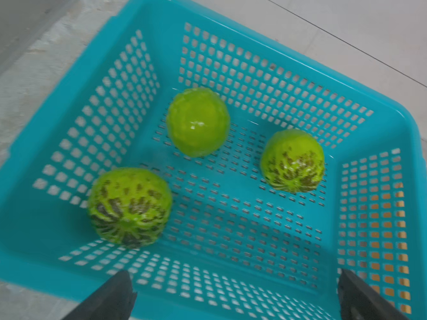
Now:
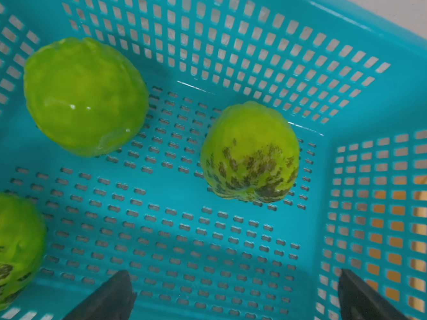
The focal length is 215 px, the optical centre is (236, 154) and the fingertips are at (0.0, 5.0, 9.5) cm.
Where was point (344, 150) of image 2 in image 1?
[347, 165]
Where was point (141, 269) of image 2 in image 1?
[218, 237]
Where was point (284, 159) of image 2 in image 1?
[317, 160]
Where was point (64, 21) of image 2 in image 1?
[176, 77]
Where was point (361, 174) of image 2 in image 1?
[361, 179]
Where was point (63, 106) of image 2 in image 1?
[198, 123]
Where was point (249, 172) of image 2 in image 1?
[299, 166]
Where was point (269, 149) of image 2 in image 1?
[310, 153]
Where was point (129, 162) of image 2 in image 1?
[209, 166]
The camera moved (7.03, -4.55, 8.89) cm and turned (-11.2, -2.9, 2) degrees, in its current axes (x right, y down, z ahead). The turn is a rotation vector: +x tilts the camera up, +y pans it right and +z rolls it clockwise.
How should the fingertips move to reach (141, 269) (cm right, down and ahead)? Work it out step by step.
Match in image 1: (218, 237)
Lens distortion: small
Without the rotation = (218, 237) rotated by (11.2, 2.9, -2) degrees = (232, 192)
Disparity in x = 232 - 141 = 91 px
Pixels from centre = 232 - 236 = -4 px
Depth = (focal length · move right - pixels from centre · move ahead) / disparity = (215 · 7.03 - (-4) · 8.89) / 91 = (1511.45 - (-35.56)) / 91 = 1547.01 / 91 = 17.0 cm
Right of the camera ≈ -7.5 cm
Down from the camera ≈ 8.5 cm
Offset = (right, down, depth) - fingertips = (-7.5, 8.5, 17.0) - (0.0, 5.0, 9.5) = (-7.5, 3.5, 7.5) cm
Would closing now pinch that exact spot? no
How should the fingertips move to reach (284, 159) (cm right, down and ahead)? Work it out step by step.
Match in image 1: (317, 160)
Lens distortion: small
Without the rotation = (317, 160) rotated by (11.2, 2.9, -2) degrees = (330, 114)
Disparity in x = 330 - 284 = 46 px
Pixels from centre = 330 - 236 = 94 px
Depth = (focal length · move right - pixels from centre · move ahead) / disparity = (215 · 7.03 - 94 · 8.89) / 46 = (1511.45 - 835.66) / 46 = 675.79 / 46 = 14.7 cm
Right of the camera = (x - centre x) · depth / focal length = (284 - 236) · 14.7 / 215 = 3.3 cm
Down from the camera = (y - centre y) · depth / focal length = (159 - 154) · 14.7 / 215 = 0.3 cm
Offset = (right, down, depth) - fingertips = (3.3, 0.3, 14.7) - (0.0, 5.0, 9.5) = (3.3, -4.7, 5.2) cm
Would closing now pinch that exact spot? no
